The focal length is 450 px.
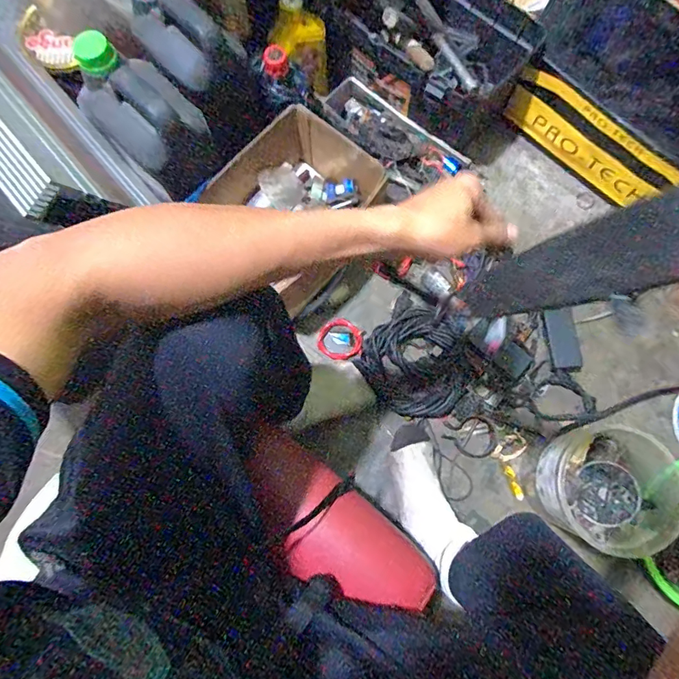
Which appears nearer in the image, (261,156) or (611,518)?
(611,518)

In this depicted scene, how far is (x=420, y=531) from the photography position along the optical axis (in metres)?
0.69

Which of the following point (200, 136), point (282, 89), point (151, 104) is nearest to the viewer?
point (151, 104)

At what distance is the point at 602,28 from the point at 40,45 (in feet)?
3.10

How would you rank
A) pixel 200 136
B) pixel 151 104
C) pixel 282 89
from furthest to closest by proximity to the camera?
1. pixel 282 89
2. pixel 200 136
3. pixel 151 104

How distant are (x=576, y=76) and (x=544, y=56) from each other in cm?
6.4

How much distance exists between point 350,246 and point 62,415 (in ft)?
1.35

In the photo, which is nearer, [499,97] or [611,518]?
[611,518]

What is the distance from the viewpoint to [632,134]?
2.461 ft

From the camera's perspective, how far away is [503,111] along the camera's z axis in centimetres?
86.1

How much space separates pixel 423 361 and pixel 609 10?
599 millimetres

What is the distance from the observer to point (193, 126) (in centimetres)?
65.3

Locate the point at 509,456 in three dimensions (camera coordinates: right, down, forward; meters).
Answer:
(0.291, 0.200, 0.767)

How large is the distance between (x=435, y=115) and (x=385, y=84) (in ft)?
0.38

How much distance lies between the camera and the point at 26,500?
21.27 inches

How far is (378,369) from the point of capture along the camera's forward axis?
78.9 cm

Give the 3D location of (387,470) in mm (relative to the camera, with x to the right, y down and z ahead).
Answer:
(83, 228, 780)

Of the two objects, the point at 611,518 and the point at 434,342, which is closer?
the point at 611,518

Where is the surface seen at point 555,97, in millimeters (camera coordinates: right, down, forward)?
(394, -442, 817)

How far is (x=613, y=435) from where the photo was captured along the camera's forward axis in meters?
0.67

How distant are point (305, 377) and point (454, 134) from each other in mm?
553

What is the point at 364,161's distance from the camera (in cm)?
73.9

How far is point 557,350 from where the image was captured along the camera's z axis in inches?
31.70
